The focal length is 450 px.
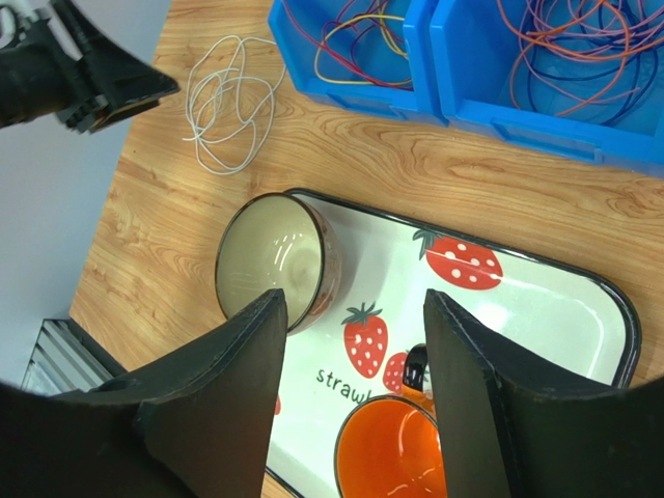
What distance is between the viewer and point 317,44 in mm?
402

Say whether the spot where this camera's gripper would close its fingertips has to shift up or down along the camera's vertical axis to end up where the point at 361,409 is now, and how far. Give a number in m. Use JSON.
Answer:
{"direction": "down", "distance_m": 0.088}

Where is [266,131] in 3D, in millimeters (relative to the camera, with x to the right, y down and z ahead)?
(-76, -137, 523)

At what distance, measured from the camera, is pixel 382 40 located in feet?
1.44

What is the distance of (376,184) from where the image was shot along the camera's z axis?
1.385 feet

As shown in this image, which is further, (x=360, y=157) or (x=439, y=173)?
(x=360, y=157)

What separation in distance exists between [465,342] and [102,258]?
0.72 meters

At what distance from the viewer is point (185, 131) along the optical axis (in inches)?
24.52

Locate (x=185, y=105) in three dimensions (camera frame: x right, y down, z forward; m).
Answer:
(-0.204, -0.201, 0.633)

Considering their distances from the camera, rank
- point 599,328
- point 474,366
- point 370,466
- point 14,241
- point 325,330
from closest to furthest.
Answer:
point 474,366
point 599,328
point 370,466
point 325,330
point 14,241

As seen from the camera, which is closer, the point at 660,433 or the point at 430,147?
the point at 660,433

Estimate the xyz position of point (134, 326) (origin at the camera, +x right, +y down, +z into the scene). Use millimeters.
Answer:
(-267, 105, 620)

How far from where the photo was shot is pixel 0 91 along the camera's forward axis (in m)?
0.37

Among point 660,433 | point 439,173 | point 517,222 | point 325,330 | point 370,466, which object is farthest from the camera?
point 325,330

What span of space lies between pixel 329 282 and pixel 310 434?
15.4 centimetres

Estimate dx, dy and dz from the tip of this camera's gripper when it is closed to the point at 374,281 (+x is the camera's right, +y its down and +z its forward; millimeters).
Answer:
(31, 13, 253)

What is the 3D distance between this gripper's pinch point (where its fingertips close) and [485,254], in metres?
0.22

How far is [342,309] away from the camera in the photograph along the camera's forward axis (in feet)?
1.37

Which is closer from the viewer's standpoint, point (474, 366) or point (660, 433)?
point (660, 433)

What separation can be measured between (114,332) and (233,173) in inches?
11.79

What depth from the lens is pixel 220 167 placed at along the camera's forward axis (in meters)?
0.56

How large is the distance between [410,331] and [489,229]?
106 mm

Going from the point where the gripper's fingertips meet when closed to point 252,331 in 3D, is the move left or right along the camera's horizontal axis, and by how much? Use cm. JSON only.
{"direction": "left", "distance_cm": 2.6}

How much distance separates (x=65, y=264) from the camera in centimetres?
76.9

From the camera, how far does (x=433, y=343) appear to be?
123mm

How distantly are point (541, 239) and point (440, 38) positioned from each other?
0.16 meters
